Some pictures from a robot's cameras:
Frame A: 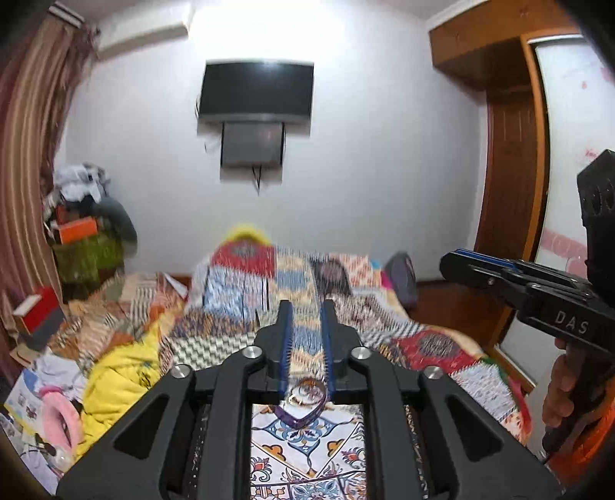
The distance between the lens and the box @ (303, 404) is 32 cm.
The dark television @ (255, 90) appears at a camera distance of 122 cm.
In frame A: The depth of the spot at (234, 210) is 151 cm.
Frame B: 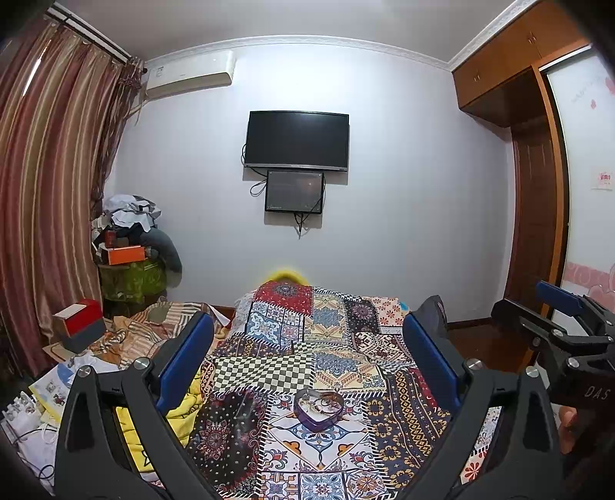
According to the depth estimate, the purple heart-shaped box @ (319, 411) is 38 cm from the camera.
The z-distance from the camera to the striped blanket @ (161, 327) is 93 cm.
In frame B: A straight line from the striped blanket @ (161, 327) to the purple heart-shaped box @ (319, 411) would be 92 cm long.
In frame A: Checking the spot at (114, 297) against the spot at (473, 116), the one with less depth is the spot at (114, 297).
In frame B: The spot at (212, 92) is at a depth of 151 cm.
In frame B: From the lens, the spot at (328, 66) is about 149 cm away.
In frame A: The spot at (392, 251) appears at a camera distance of 184 cm.
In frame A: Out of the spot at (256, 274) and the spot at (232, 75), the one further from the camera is the spot at (232, 75).
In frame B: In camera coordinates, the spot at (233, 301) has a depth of 174 cm.
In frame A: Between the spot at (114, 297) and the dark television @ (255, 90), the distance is 140 cm.
